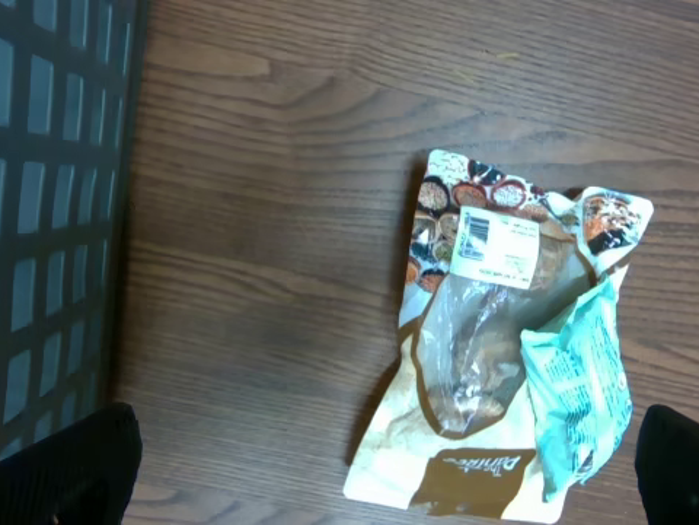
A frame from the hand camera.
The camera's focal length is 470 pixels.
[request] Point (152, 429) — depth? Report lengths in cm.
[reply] About 32.1 centimeters.
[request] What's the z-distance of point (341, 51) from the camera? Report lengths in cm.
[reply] About 28.5 centimeters.
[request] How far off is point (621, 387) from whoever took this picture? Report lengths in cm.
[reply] About 27.2 centimeters.
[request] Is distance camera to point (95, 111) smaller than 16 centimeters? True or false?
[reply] False.
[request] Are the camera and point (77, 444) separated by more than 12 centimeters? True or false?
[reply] False.
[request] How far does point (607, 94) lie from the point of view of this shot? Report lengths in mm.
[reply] About 284 millimeters.
